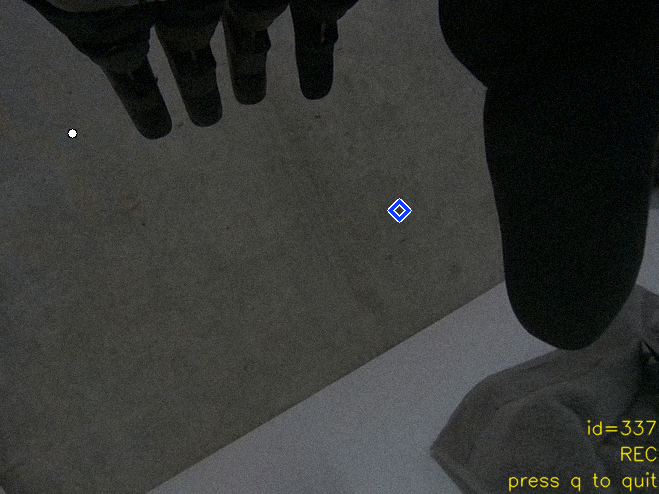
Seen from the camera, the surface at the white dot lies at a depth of 22.5 inches.
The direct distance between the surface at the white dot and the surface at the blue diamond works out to 20.7 inches.
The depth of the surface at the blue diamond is 28.9 inches.
